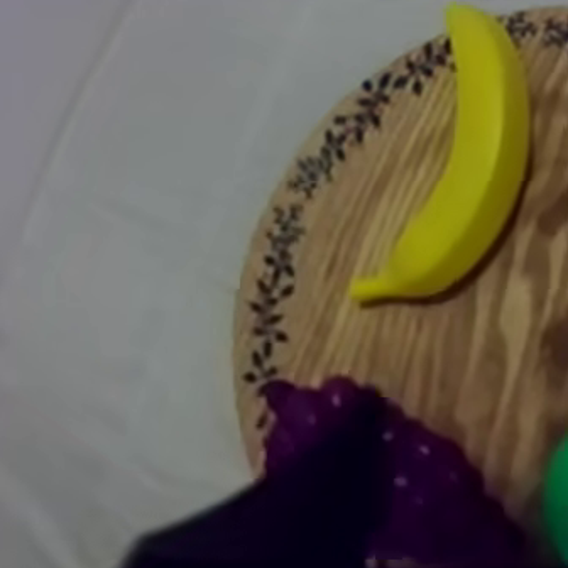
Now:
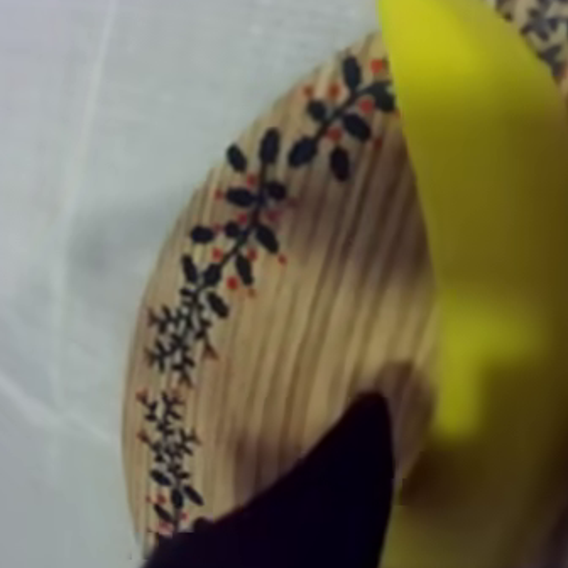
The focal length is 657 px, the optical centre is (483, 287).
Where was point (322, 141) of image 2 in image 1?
[410, 77]
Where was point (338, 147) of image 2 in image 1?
[417, 80]
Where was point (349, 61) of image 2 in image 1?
[427, 45]
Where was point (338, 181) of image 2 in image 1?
[415, 95]
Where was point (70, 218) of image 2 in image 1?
[247, 135]
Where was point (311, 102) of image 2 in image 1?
[408, 61]
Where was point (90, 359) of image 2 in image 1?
[237, 211]
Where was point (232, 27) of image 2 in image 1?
[369, 44]
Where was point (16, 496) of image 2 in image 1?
[131, 322]
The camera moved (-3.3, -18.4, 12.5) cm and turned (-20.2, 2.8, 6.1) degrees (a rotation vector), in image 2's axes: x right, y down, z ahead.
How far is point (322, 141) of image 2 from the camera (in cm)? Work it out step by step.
Same point in image 1: (410, 77)
Lens distortion: too large to triangulate
Estimated depth ≈ 15.4 cm
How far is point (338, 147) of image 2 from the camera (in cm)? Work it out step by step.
Same point in image 1: (417, 80)
Lens distortion: too large to triangulate
Estimated depth ≈ 15.4 cm
